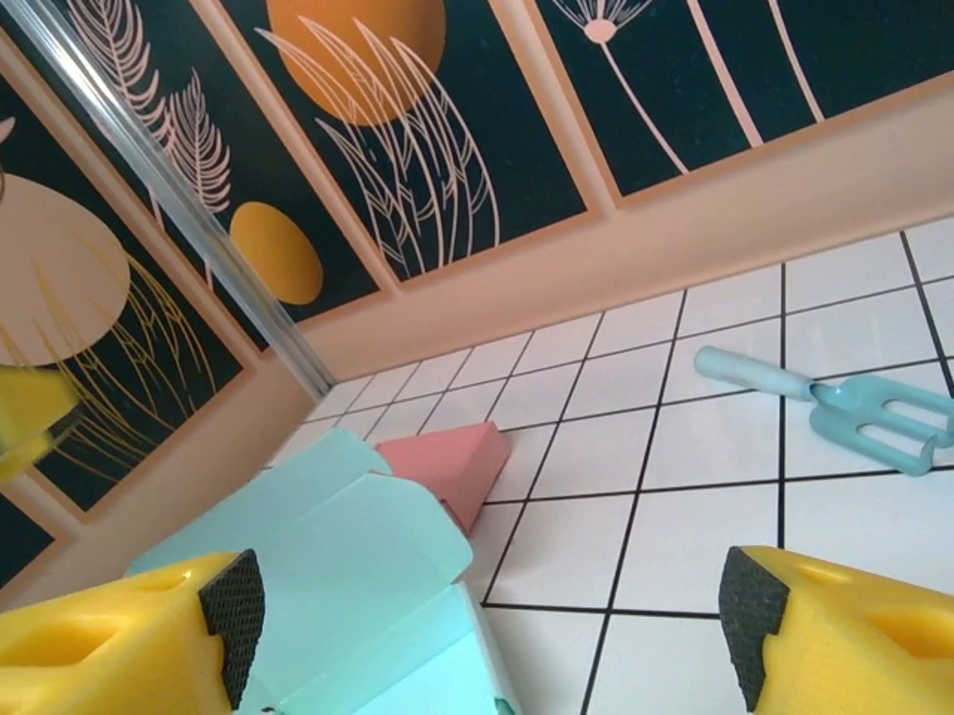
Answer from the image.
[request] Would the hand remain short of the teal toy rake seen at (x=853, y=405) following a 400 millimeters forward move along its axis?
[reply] no
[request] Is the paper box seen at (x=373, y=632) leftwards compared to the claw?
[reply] yes
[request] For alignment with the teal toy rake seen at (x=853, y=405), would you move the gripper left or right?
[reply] right
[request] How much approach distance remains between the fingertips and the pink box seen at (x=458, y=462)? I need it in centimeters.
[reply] 35.5
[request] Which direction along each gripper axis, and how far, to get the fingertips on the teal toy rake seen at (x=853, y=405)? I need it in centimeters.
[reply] 24.9 to the right, 12.7 down and 27.0 forward
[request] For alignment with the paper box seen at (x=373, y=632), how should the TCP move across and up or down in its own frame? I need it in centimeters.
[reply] 7.1 to the left and 26.1 down
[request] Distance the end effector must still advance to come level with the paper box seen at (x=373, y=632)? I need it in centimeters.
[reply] 20.1
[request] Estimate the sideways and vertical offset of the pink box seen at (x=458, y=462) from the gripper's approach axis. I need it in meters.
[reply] 0.019 to the left and 0.235 down
